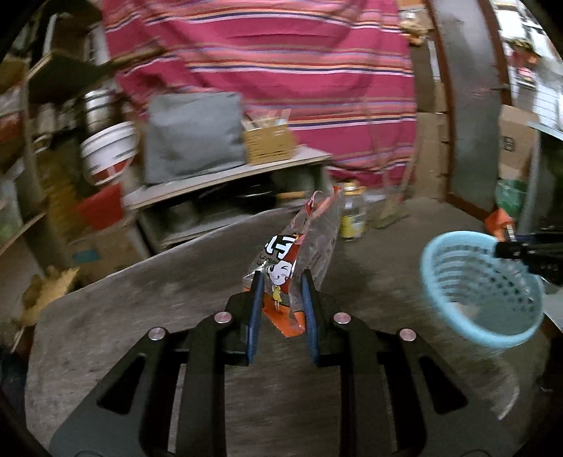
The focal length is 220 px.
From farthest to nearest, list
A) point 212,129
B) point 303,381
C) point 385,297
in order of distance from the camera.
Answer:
point 212,129 → point 385,297 → point 303,381

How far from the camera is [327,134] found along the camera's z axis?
1.151 metres

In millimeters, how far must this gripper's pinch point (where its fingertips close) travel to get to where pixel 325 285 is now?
174

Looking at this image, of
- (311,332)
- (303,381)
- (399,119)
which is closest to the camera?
(311,332)

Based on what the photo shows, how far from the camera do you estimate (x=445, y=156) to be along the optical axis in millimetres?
1243

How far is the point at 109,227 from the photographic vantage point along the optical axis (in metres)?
0.610

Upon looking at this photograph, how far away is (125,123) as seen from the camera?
71.1 centimetres

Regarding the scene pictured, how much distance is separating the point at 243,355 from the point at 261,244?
0.341 m

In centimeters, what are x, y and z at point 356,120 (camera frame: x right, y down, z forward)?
(45.9, -63.1, 116.4)

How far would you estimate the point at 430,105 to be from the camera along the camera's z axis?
45.85 inches

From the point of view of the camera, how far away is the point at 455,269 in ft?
1.074

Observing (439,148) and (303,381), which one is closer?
(303,381)

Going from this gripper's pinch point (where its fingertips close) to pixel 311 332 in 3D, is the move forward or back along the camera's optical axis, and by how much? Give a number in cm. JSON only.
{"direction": "back", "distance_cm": 5.9}

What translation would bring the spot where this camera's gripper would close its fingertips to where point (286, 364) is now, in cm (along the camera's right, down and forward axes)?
(0.5, 11.4, 6.5)

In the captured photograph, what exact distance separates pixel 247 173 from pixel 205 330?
701 mm

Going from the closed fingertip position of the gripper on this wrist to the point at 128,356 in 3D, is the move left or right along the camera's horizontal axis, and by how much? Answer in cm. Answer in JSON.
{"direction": "left", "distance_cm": 4.9}

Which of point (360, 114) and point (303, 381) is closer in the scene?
point (303, 381)

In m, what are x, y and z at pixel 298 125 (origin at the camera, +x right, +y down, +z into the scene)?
(0.089, -0.530, 1.079)

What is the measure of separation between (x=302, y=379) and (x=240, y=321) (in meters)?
0.159

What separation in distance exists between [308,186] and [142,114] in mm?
945

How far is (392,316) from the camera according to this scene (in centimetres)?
21.5

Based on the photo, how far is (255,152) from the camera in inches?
29.82

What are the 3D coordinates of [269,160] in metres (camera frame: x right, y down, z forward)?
(-0.046, -0.232, 0.773)

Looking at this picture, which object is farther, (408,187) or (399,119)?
(408,187)

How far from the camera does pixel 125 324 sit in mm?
257

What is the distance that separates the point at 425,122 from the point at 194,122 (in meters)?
1.587

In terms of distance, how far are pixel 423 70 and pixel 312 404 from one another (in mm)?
1910
